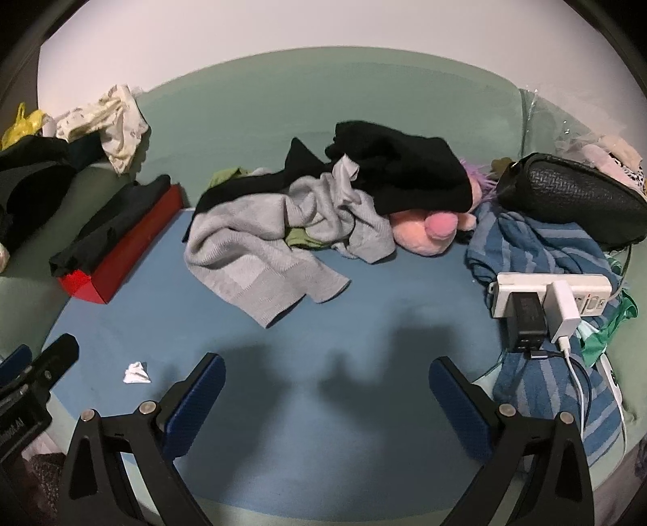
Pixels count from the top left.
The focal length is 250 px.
From the camera, how far is the red box at pixel x=117, y=267? Roughly is fine. Reply in plain English. Estimated at 39 centimetres.
Now find how far the red box at pixel x=117, y=267 is from the blue seat cushion at pixel x=323, y=344. Roughly is fine. Reply in plain English. About 46 centimetres.
Give me the range from the camera to the white power strip at pixel x=527, y=283. Roughly is fine. Reply in plain English. 23 centimetres from the camera.
Which is closest to the camera between the blue striped cloth at pixel x=537, y=251 and the point at x=142, y=241? Reply in plain English. The blue striped cloth at pixel x=537, y=251 is closer to the camera.
What is the depth value of the crumpled grey knit garment at pixel x=263, y=251? Roughly is fine. Reply in plain English. That's 33 centimetres.
How far off is the white paper scrap at pixel x=136, y=372 from the white power strip at pixel x=527, y=283? Roughly is fine. Reply in plain English. It comes to 53 centimetres.
